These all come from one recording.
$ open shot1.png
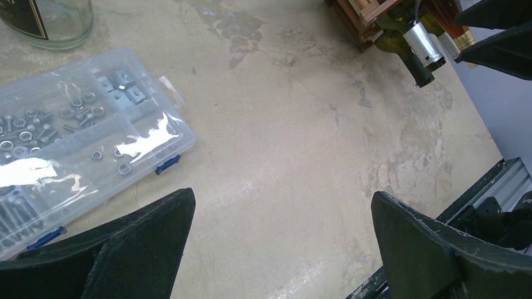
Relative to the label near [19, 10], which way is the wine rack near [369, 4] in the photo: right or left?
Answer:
right
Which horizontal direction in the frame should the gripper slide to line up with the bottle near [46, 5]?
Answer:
left
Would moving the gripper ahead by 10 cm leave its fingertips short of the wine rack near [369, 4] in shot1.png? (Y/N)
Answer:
Y.
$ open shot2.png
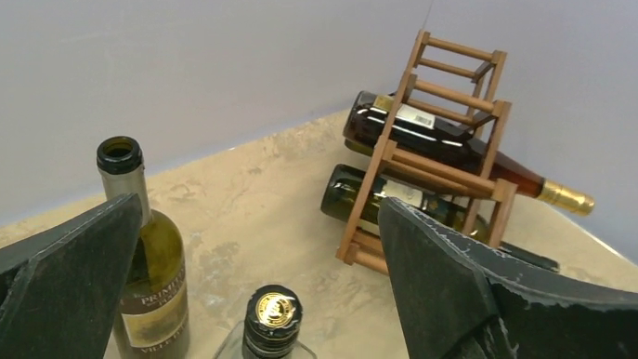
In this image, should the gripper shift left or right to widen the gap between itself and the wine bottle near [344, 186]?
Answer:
left
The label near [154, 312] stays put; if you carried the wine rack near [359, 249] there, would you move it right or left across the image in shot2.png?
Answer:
left
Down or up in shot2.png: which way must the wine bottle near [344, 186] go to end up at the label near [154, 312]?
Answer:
down
